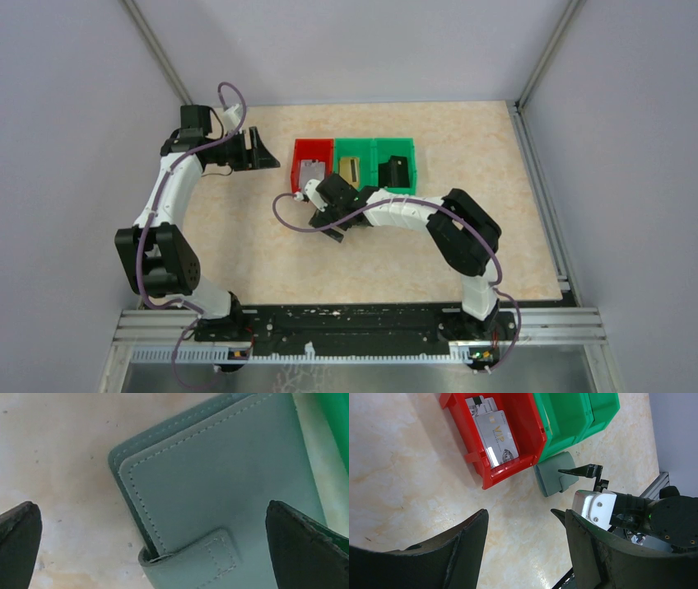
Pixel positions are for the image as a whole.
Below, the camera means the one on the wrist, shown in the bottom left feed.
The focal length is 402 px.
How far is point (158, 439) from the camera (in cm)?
14.6
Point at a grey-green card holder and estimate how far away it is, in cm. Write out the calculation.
Pixel: (216, 498)
Edges: (141, 549), (317, 494)
Span in pixels = √((317 - 141)² + (549 - 494)²) = 184 px
Actual span ≈ 7.6 cm
Depth = focal length × actual span / span in pixels = 402 × 7.6 / 184 = 16.6 cm
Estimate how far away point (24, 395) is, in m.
0.150
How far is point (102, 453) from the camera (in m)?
0.162
